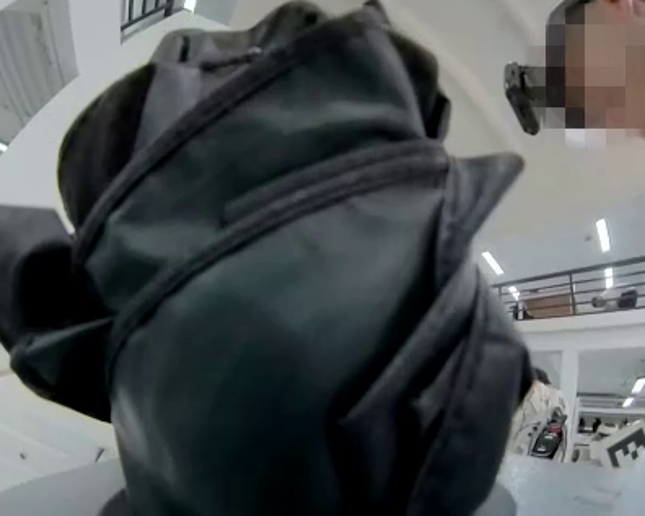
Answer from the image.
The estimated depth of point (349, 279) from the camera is 78 millimeters.
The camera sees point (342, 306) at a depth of 76 millimeters.
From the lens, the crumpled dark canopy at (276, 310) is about 74 millimeters away.
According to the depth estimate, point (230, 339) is 71 millimeters from the camera.
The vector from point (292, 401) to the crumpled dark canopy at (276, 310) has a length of 30 millimeters.
